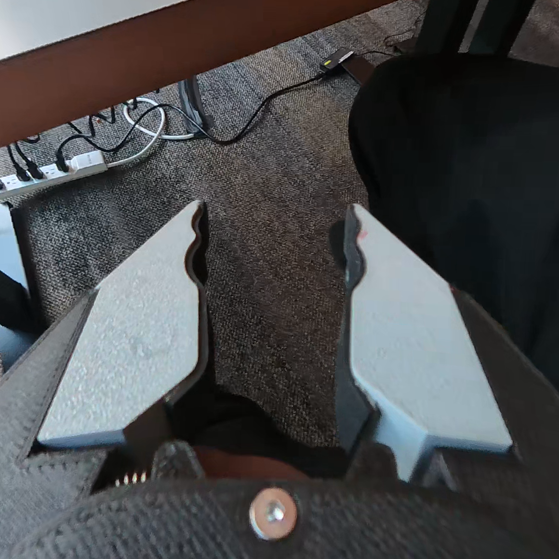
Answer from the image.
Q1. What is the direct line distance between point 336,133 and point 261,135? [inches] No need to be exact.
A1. 8 inches.

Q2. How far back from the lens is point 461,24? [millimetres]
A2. 739 millimetres.

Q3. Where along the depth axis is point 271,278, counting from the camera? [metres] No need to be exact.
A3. 0.84 metres.

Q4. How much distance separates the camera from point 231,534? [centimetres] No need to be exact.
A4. 5 centimetres.

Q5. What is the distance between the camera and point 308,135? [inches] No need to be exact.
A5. 40 inches.

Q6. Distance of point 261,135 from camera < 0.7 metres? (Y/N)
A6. N.

